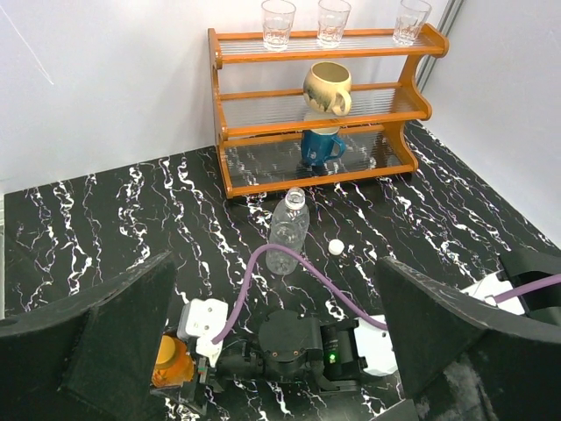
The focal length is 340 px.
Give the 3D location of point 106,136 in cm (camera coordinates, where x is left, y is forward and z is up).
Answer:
(38.6, 74.7, 17.0)

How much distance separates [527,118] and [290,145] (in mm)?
583

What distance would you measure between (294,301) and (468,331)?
58.6cm

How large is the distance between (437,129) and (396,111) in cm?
31.7

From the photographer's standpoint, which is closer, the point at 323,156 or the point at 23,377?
the point at 23,377

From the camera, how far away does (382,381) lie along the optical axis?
57.2cm

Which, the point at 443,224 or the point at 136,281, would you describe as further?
the point at 443,224

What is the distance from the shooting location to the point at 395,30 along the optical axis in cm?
72.3

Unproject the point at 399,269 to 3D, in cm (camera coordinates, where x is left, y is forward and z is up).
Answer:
(-4.2, 12.2, -2.0)

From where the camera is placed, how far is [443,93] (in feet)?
3.321

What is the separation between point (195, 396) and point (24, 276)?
463mm

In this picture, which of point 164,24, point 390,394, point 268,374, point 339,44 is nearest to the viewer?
point 268,374

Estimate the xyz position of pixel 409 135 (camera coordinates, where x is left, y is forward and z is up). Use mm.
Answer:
(-379, 1008, 232)

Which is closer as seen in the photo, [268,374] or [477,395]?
[477,395]

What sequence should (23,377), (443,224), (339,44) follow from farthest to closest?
(443,224) > (339,44) > (23,377)

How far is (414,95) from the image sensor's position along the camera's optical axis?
830 millimetres

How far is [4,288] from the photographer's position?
2.009 feet

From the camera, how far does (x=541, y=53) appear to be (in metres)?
0.758

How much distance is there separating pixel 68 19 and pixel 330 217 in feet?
2.006

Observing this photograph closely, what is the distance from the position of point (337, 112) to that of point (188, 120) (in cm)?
35.2

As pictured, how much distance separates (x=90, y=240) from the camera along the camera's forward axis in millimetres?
689

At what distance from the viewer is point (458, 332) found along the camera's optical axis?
0.277 ft

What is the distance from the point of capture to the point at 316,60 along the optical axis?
0.834 m
